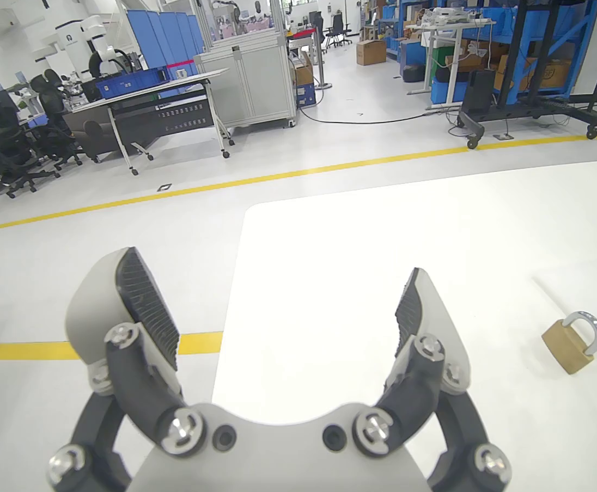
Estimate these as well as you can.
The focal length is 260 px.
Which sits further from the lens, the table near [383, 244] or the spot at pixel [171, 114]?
The spot at pixel [171, 114] is deeper.
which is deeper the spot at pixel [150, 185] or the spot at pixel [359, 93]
The spot at pixel [359, 93].
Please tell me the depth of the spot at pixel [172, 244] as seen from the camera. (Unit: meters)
About 1.72 m from the camera.
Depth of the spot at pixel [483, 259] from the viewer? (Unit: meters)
Around 0.36 m.
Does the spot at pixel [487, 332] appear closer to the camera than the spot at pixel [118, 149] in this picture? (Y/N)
Y
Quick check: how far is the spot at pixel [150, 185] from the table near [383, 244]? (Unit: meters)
It's about 2.70 m.
